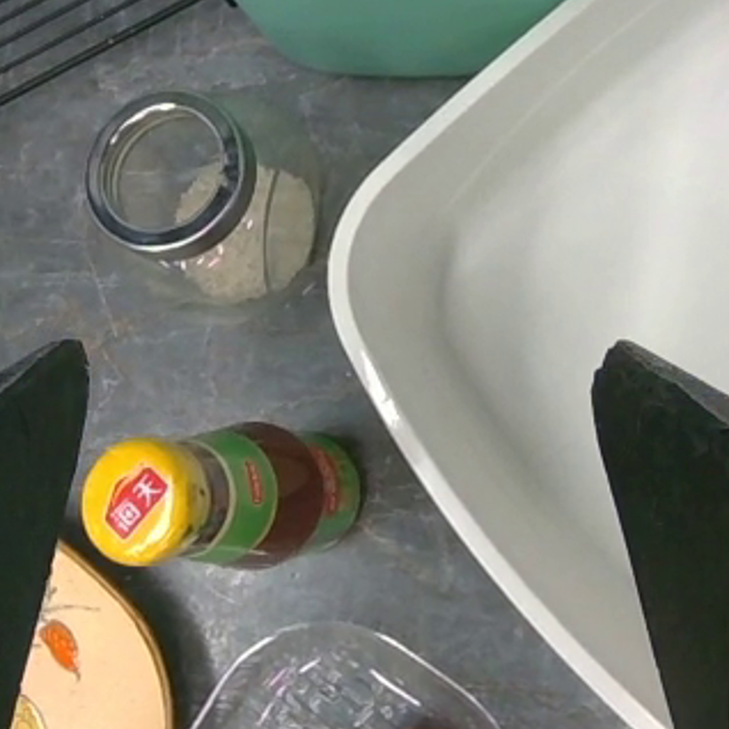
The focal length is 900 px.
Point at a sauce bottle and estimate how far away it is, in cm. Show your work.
Location: (248, 494)
Edge pixels: (221, 432), (221, 562)
Size in pixels = 562 - 432 = 130 px
Physical size ≈ 3.9 cm
Distance = focal length × physical size / size in pixels = 900 × 3.9 / 130 = 27.0 cm
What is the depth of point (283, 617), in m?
0.41
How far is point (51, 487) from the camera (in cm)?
13.3
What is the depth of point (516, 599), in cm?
31.3
